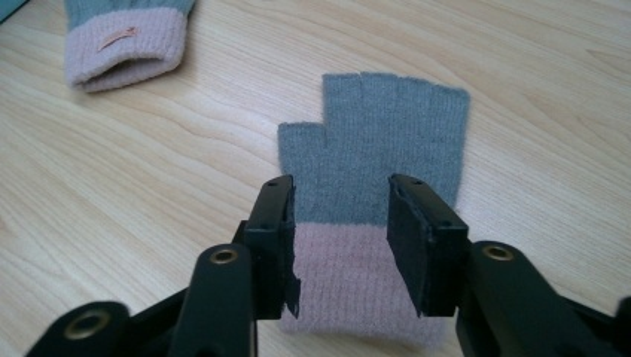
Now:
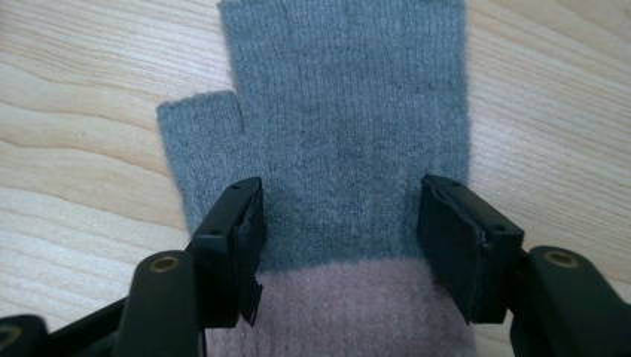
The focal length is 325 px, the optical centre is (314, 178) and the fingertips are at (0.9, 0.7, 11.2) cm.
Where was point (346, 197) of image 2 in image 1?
[381, 189]
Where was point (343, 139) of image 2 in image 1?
[384, 159]
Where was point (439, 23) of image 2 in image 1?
[453, 105]
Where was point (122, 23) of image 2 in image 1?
[264, 77]
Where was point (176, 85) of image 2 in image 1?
[288, 115]
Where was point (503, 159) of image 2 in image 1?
[484, 192]
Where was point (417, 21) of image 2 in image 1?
[439, 102]
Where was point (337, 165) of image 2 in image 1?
[379, 172]
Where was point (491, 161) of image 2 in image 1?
[476, 192]
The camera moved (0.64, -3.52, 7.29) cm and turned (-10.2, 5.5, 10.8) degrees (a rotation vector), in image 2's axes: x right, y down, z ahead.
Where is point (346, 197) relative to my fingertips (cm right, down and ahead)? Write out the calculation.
Match in image 1: (381, 189)
Lens distortion: small
Corrected for the turn = (381, 189) rotated by (10.2, -5.5, -10.8) degrees = (345, 122)
Parallax in y = 122 - 197 = -75 px
Pixels from centre = 122 - 178 = -56 px
Depth = (focal length · move down - pixels from centre · move ahead) / parallax = (325 · (-3.52) - (-56) · 7.29) / (-75) = (-1144 - (-408.24)) / (-75) = -735.76 / (-75) = 9.8 cm
Right of the camera = (x - centre x) · depth / focal length = (346 - 314) · 9.8 / 325 = 1.0 cm
Down from the camera = (y - centre y) · depth / focal length = (197 - 178) · 9.8 / 325 = 0.6 cm
Offset = (right, down, depth) - fingertips = (1.0, 0.6, 9.8) - (0.9, 0.7, 11.2) = (0.1, -0.1, -1.4) cm
Between the fingers? yes
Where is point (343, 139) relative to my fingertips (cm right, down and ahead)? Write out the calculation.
Match in image 1: (384, 159)
Lens distortion: small
Corrected for the turn = (384, 159) rotated by (10.2, -5.5, -10.8) degrees = (343, 91)
Parallax in y = 91 - 139 = -48 px
Pixels from centre = 91 - 178 = -87 px
Depth = (focal length · move down - pixels from centre · move ahead) / parallax = (325 · (-3.52) - (-87) · 7.29) / (-48) = (-1144 - (-634.23)) / (-48) = -509.77 / (-48) = 10.6 cm
Right of the camera = (x - centre x) · depth / focal length = (343 - 314) · 10.6 / 325 = 0.9 cm
Down from the camera = (y - centre y) · depth / focal length = (139 - 178) · 10.6 / 325 = -1.3 cm
Offset = (right, down, depth) - fingertips = (0.9, -1.3, 10.6) - (0.9, 0.7, 11.2) = (0.0, -2.0, -0.6) cm
Between the fingers? no
